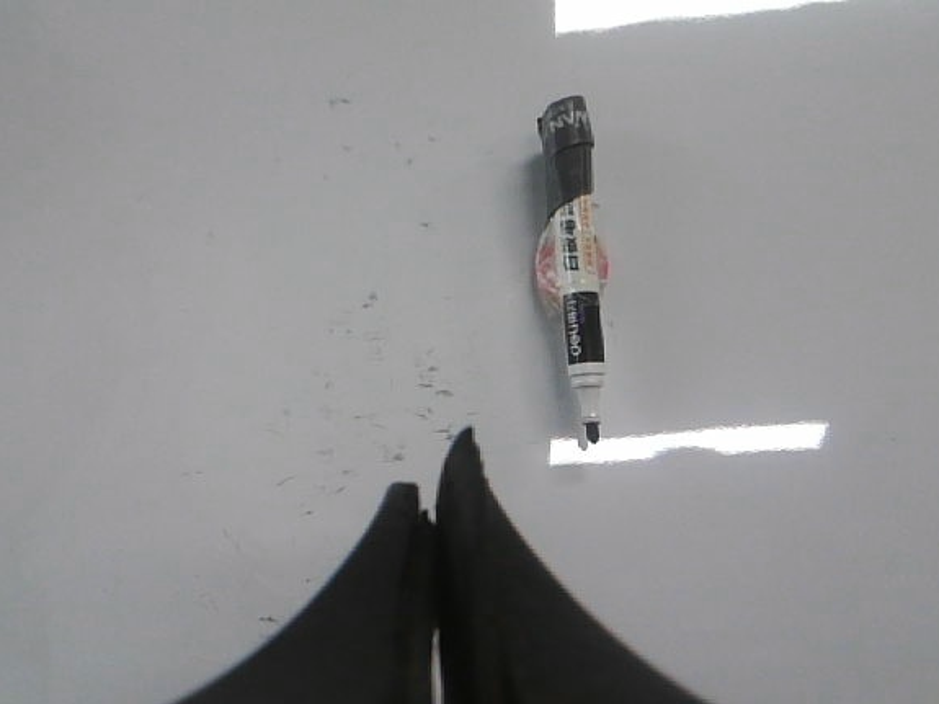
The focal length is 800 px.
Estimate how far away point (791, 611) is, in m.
0.310
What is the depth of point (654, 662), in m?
0.309
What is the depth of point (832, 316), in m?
0.327
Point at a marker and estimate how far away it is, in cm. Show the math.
Pixel: (577, 270)
Edges: (554, 102), (590, 441)
Size in the image = √((590 - 554)² + (441 - 102)²) = 341 px
Physical size ≈ 13.6 cm
Distance = focal length · physical size / size in the image = 800 · 13.6 / 341 = 31.9 cm
